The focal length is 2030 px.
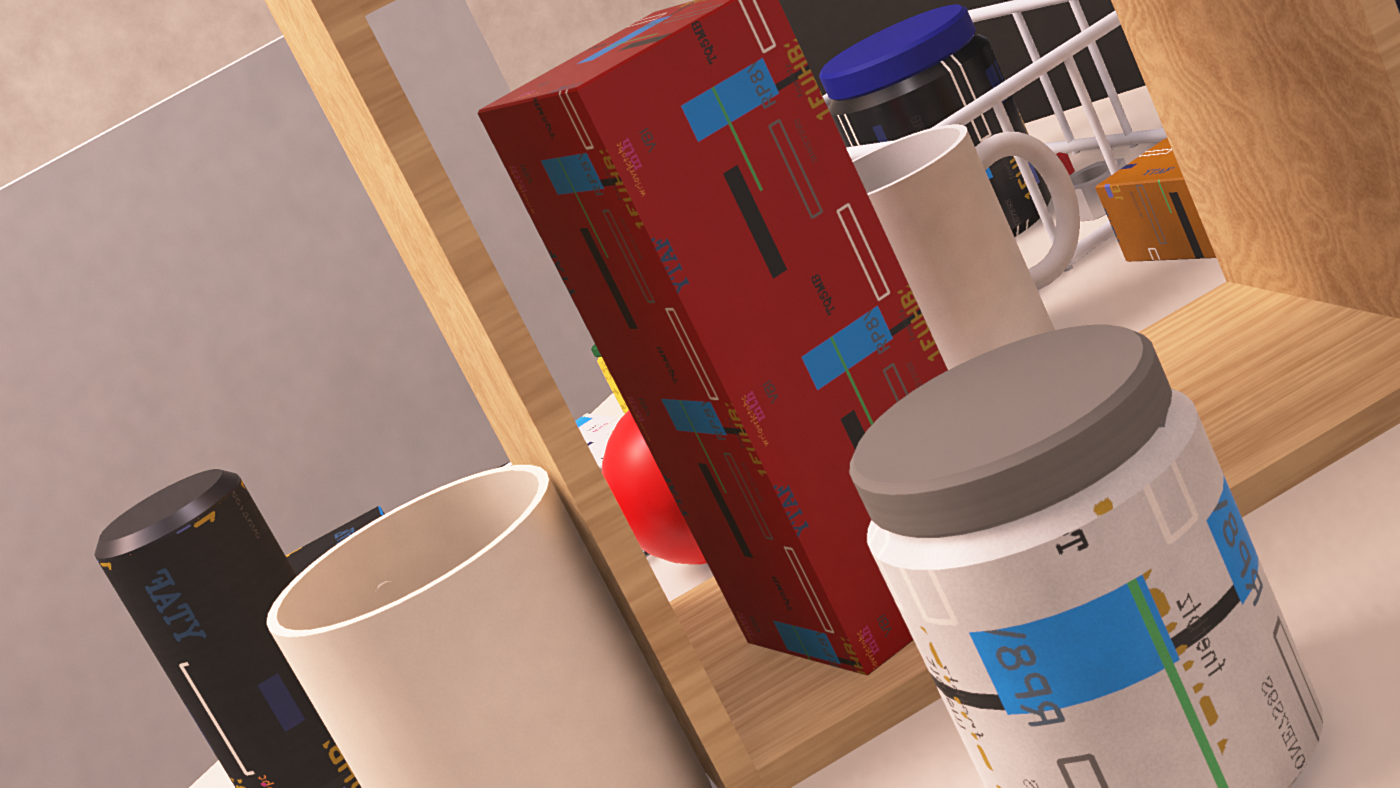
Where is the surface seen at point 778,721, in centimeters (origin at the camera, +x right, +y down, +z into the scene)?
(2.4, 9.9, 60.9)

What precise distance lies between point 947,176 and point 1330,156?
168 millimetres

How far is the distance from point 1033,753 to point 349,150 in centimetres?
31.6

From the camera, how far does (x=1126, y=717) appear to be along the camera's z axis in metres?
0.456

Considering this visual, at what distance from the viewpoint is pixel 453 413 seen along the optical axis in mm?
1290

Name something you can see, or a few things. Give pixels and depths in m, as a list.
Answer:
- jar [1083, 573]: 0.446 m

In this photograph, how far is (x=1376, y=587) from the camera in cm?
54.5

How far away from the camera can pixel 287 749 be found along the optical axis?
2.192 feet

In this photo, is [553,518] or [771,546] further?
[771,546]

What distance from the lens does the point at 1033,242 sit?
97.6 centimetres

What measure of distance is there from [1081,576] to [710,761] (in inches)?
6.90

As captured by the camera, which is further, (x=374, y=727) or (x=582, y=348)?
(x=582, y=348)

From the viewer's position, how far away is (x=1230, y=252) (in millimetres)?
762

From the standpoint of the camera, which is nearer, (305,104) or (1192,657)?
(1192,657)

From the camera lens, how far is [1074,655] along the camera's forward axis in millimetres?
452

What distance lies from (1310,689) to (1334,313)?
247 millimetres

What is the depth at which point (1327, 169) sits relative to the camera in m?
0.665

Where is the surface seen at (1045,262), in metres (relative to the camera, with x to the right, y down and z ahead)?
(0.144, -0.055, 0.844)
